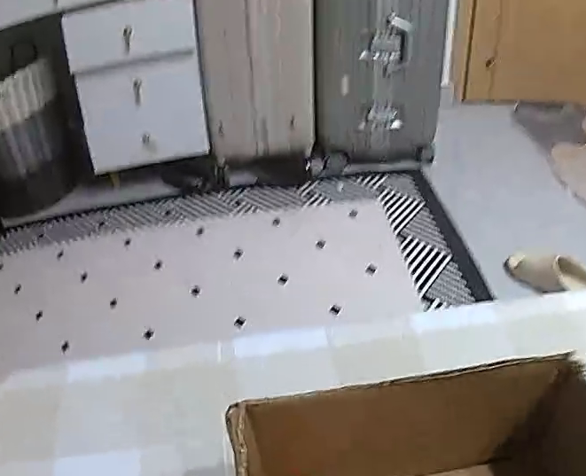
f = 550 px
| the surface at column 219, row 161 distance from lens | 187.8 cm |
| line length the surface at column 301, row 444 to the surface at column 175, row 468 | 12.8 cm |
| closer to camera (the surface at column 301, row 444 vs the surface at column 175, row 441) | the surface at column 301, row 444 |
| distance the surface at column 219, row 161 to the surface at column 558, row 308 | 151.6 cm |
| depth of the surface at column 213, row 284 | 143.4 cm |
| est. distance the surface at column 118, row 42 to the surface at column 213, row 284 | 83.8 cm |
| farther target (the surface at column 558, row 308, the surface at column 175, row 468) | the surface at column 558, row 308 |
| distance from camera to the surface at column 118, row 42 | 158.9 cm |
